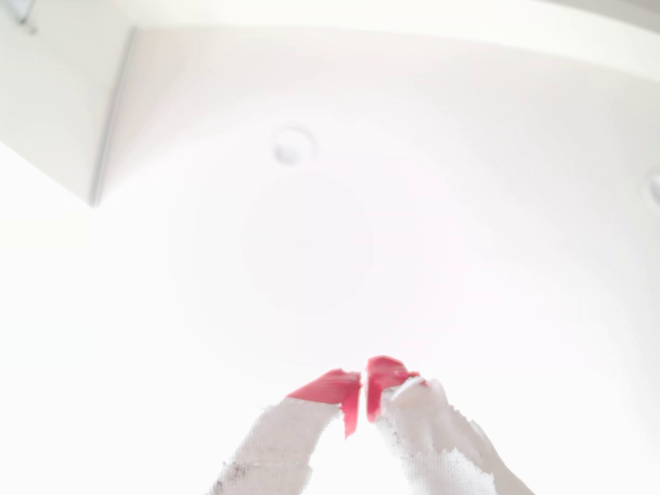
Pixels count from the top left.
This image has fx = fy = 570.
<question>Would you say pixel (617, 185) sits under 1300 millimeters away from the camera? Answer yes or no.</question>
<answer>yes</answer>
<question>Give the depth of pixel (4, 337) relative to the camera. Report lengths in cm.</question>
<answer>49.9 centimeters or so.</answer>
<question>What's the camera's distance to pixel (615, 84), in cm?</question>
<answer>It's 56.2 centimeters away.</answer>
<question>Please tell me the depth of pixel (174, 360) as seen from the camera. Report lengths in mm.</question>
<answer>Pixel (174, 360) sits about 502 millimeters away.</answer>
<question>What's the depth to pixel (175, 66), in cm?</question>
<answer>That's 55.0 centimeters.</answer>
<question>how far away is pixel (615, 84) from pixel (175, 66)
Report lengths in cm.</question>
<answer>Looks like 50.0 centimeters.</answer>
